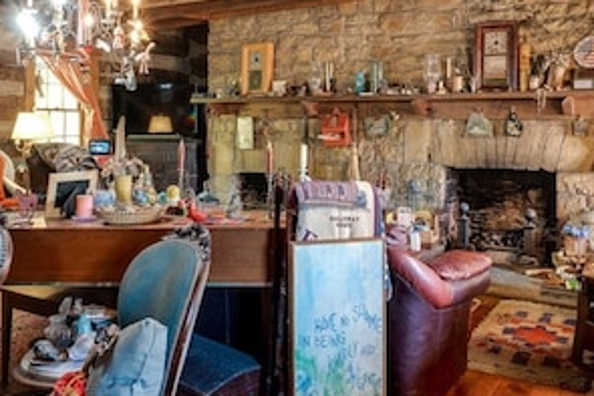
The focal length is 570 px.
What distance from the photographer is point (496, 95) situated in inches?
197

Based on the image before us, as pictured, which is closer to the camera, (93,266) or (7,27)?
(93,266)

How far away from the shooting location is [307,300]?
2.23m

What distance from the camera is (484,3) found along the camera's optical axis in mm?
5128

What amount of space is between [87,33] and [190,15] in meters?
3.76

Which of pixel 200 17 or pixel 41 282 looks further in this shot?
pixel 200 17

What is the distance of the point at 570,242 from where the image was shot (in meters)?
5.00

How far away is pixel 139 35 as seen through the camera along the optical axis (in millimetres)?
3266

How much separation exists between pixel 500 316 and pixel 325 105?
9.27 feet

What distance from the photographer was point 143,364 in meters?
1.46

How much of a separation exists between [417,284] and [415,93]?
313cm

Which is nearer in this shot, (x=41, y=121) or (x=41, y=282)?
(x=41, y=282)

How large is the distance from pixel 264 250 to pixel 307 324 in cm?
36

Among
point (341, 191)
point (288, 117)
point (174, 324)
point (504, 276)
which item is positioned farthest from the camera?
point (288, 117)

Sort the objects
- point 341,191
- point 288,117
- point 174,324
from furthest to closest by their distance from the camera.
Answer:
point 288,117
point 341,191
point 174,324

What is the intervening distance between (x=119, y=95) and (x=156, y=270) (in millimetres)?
6419

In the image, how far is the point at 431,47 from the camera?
543cm

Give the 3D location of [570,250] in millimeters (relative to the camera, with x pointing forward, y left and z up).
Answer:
(4995, -2345, -419)

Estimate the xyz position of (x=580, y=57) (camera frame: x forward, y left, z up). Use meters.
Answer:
(4.75, -2.43, 1.22)

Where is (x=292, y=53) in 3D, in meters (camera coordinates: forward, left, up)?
(6.23, 0.04, 1.63)

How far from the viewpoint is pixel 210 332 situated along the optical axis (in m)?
3.02

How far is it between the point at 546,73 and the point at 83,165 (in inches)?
153

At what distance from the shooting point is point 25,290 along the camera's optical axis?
10.8 ft
